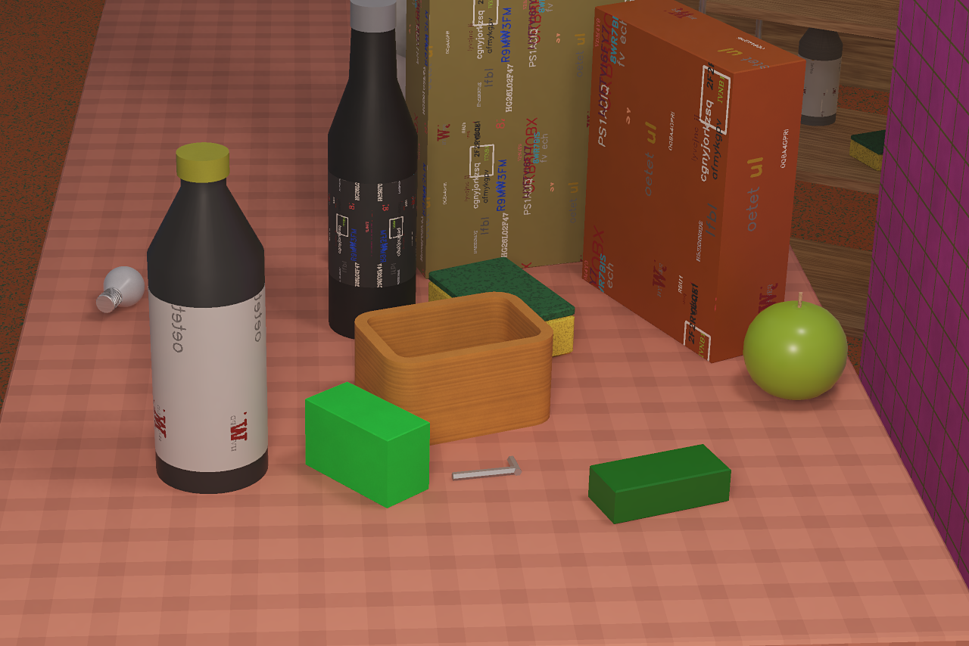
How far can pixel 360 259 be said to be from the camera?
4.842 ft

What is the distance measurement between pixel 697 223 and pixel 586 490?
0.232m

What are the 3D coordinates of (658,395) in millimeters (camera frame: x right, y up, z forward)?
(113, -48, 1437)

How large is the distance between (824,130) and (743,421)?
201.3cm

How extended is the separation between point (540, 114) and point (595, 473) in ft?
1.184

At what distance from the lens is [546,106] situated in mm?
1568

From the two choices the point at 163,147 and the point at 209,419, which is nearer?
the point at 209,419

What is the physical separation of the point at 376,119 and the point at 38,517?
0.349m

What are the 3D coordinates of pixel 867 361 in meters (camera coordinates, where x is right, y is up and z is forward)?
(0.460, -0.046, 2.652)

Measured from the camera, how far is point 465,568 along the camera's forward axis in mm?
1239

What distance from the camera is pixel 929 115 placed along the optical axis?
2.379 m

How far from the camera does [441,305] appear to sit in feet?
4.646

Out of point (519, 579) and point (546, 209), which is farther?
point (546, 209)

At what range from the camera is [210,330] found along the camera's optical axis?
1261 millimetres

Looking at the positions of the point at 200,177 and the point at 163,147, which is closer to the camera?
the point at 200,177

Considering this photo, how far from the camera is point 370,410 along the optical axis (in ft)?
4.298

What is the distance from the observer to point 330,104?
1.929m
